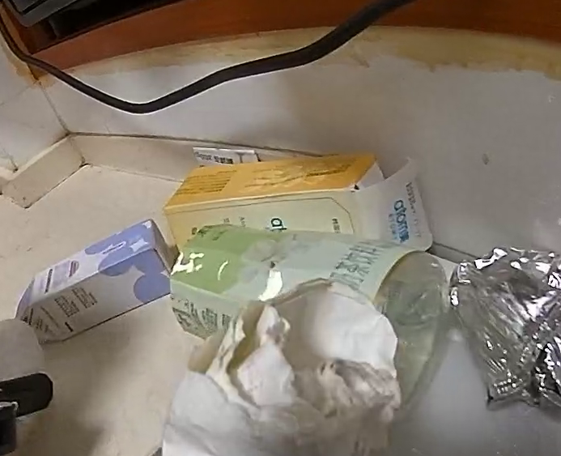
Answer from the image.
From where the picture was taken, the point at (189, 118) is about 346 mm away.
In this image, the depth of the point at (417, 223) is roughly 239 mm.
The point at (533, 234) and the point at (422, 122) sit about 69 mm from each other.
